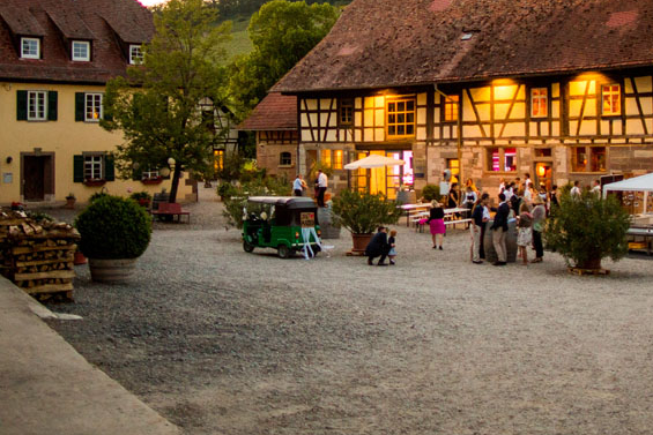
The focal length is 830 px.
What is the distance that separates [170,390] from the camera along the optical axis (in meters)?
7.57

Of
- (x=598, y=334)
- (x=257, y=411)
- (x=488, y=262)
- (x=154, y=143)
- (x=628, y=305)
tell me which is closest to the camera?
(x=257, y=411)

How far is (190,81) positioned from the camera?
27761mm

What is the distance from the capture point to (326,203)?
82.3 feet

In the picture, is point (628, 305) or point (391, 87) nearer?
point (628, 305)

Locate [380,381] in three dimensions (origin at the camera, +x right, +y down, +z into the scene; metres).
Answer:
(0.51, 1.51, 7.95)

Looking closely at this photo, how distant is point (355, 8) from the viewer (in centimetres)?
3551

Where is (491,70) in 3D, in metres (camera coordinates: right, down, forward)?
(5.56, -4.93, 27.36)

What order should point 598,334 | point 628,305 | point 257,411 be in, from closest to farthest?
point 257,411
point 598,334
point 628,305

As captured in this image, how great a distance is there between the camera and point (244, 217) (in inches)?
775

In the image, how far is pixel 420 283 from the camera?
14.3m

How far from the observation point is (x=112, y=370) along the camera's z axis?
8.26 metres

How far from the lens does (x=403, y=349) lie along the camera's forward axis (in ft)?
30.4

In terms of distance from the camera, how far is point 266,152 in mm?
40704

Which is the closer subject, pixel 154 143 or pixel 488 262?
pixel 488 262

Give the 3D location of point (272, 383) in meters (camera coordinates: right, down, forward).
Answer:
(-0.49, 1.50, 7.85)

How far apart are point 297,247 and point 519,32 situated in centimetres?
1435

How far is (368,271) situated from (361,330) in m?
5.59

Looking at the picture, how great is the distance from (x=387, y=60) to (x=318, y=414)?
25.6 metres

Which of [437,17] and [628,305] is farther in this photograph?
[437,17]

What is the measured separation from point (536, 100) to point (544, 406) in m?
21.4

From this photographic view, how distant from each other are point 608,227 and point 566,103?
12439mm

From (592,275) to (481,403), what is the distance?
874 cm
